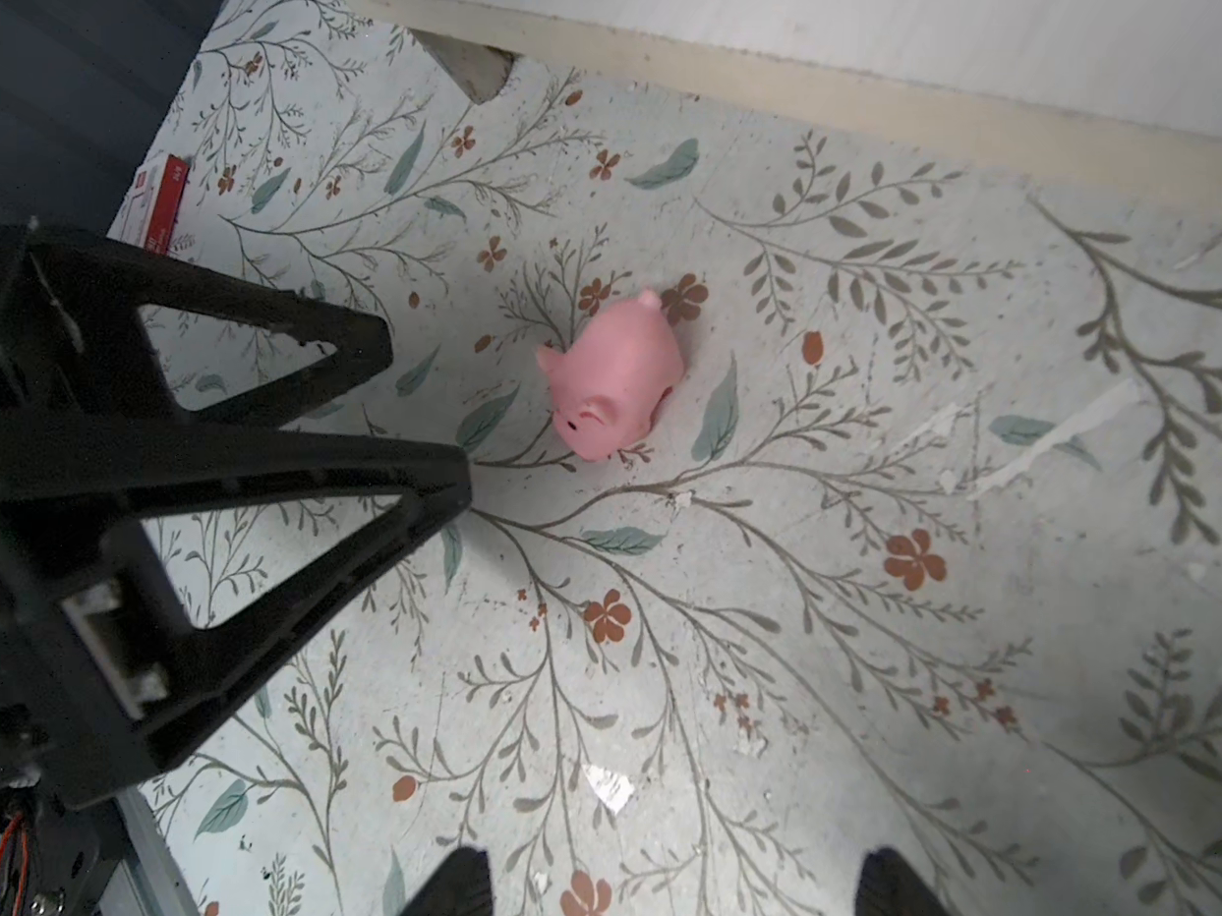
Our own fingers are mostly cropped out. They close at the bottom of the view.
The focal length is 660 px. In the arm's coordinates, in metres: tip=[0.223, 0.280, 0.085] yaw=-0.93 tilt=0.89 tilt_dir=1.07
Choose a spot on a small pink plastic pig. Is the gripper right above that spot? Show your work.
Small pink plastic pig: at (620, 371)
Spot straight below the gripper: (812, 825)
Offset right in the picture ≈ -0.038 m
Offset up in the picture ≈ 0.111 m
Picture right, in the arm's axes = (cos(yaw), sin(yaw)) = (cos(-0.93), sin(-0.93)) = (0.598, -0.802)
Picture up, in the arm's axes = (-sin(yaw), cos(yaw)) = (0.802, 0.598)
Move = offset right × picture right + offset up × picture up = -0.038 × (0.598, -0.802) + 0.111 × (0.802, 0.598) = (0.066, 0.097) m
Goal = tip + move = (0.223, 0.280) + (0.066, 0.097) = (0.289, 0.377) m
Length of the move = √(0.066² + 0.097²) = 0.117 m
Lined up (within 0.02 m)? 0.117 ≥ 0.02, so no
